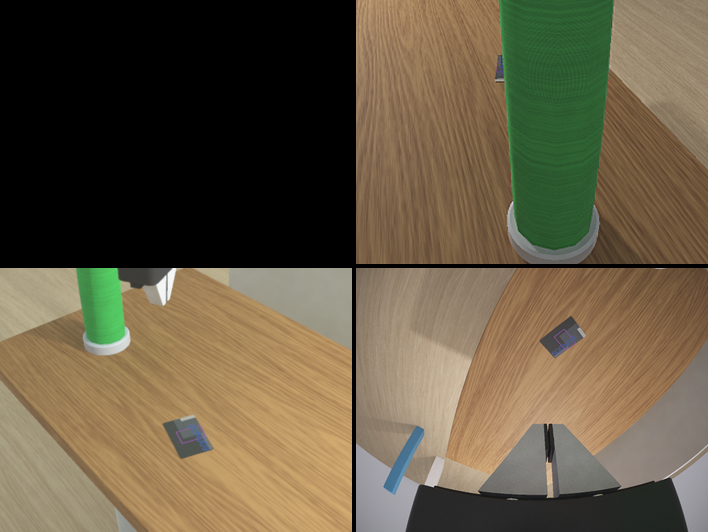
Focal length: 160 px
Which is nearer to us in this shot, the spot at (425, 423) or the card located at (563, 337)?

The card located at (563, 337).

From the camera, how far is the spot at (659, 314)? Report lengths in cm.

24.7 cm.

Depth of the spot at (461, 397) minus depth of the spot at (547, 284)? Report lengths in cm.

17.3 cm.

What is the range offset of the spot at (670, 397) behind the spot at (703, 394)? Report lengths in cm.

14.2 cm.

